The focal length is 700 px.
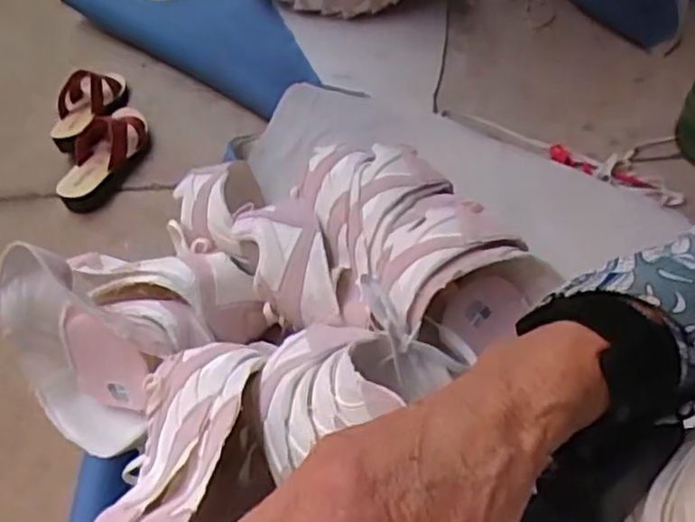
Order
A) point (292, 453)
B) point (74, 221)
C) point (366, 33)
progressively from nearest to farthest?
point (292, 453), point (74, 221), point (366, 33)

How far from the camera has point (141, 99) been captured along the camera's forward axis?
1327mm

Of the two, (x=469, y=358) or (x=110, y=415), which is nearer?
(x=469, y=358)

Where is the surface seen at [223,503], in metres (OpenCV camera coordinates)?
(-0.095, 0.185, 0.531)

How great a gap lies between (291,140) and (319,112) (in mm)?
96

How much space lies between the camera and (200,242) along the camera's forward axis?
2.365ft

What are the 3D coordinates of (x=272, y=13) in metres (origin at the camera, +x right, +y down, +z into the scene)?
(-0.171, -0.560, 1.577)

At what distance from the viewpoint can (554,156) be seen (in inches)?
44.74

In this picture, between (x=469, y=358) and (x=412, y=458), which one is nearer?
(x=412, y=458)

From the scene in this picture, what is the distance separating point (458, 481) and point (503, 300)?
1.273ft

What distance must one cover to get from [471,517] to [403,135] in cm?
95.1

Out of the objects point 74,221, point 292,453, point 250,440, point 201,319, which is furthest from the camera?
point 74,221

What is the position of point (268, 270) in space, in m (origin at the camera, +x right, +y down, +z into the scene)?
(-0.075, 0.009, 0.662)

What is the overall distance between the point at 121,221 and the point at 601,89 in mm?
927

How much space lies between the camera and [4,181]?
126.7 centimetres

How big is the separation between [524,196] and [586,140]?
0.18m

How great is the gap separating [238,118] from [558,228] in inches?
24.25

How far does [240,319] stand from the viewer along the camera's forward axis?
679 mm

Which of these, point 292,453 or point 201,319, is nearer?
point 292,453

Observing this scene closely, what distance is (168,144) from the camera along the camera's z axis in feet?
4.05

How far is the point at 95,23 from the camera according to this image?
5.255ft

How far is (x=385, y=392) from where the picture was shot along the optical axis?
0.43 meters

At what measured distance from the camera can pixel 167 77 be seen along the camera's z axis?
1.39m
